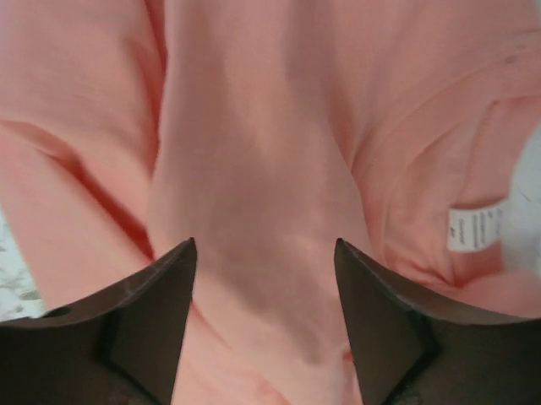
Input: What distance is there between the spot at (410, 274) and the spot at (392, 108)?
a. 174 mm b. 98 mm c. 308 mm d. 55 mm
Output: b. 98 mm
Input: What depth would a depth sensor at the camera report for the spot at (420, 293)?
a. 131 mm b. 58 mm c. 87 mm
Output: c. 87 mm
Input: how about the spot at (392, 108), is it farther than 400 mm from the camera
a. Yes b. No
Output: b. No
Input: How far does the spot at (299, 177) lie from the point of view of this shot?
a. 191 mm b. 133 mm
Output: a. 191 mm
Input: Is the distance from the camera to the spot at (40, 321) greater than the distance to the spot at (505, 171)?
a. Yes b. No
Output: b. No
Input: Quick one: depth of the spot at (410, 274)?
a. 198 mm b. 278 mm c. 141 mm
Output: a. 198 mm
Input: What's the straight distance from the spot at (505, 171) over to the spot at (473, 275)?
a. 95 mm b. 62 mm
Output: b. 62 mm
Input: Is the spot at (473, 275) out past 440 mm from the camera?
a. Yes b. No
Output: b. No
